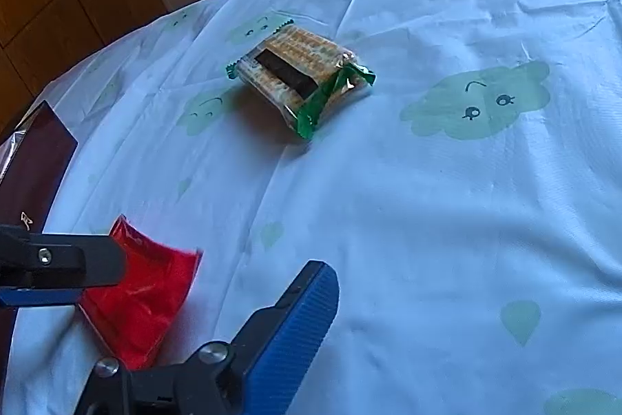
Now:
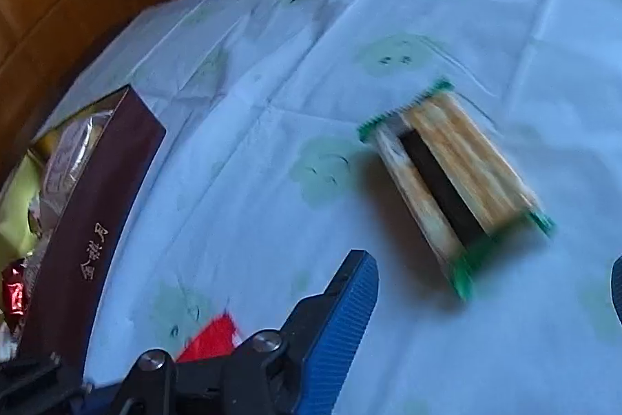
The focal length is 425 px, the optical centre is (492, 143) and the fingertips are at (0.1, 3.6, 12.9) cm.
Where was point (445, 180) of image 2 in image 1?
[287, 66]
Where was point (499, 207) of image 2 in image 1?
[326, 65]
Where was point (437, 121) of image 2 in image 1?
[283, 40]
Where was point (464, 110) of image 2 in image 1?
[303, 28]
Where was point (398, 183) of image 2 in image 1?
[254, 82]
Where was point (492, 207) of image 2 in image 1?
[320, 67]
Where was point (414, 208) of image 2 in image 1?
[265, 90]
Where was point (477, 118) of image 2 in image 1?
[313, 32]
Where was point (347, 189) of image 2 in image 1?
[221, 114]
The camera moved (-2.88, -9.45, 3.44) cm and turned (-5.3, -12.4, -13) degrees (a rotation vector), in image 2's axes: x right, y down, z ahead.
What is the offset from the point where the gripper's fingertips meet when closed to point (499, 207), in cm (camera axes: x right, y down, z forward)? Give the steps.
Match in image 1: (326, 65)
Lens distortion: small
Corrected for the turn = (326, 65) rotated by (5.3, 12.4, 13) degrees = (447, 5)
Disparity in y = 5 − 207 = -202 px
Pixels from centre = 5 − 143 = -138 px
Depth = (focal length × move down − pixels from centre × move ahead) / disparity = (425 × (-9.45) − (-138) × 3.44) / (-202) = (-4016.25 − (-474.72)) / (-202) = -3541.53 / (-202) = 17.5 cm
Right of the camera = (x − centre x) × depth / focal length = (499 − 492) × 17.5 / 425 = 0.3 cm
Down from the camera = (y − centre y) × depth / focal length = (207 − 143) × 17.5 / 425 = 2.6 cm
From the fingertips = (right, down, depth) − fingertips = (0.3, 2.6, 17.5) − (0.1, 3.6, 12.9) = (0.2, -1.0, 4.6) cm
Between the fingers? no
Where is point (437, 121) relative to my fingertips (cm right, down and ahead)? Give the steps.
Match in image 1: (283, 40)
Lens distortion: too large to triangulate
Depth ≈ 20.7 cm
Right of the camera = (x − centre x) × depth / focal length = (437 − 492) × 20.7 / 425 = -2.7 cm
Down from the camera = (y − centre y) × depth / focal length = (121 − 143) × 20.7 / 425 = -1.1 cm
From the fingertips = (right, down, depth) − fingertips = (-2.7, -1.1, 20.7) − (0.1, 3.6, 12.9) = (-2.8, -4.7, 7.8) cm
Between the fingers? no
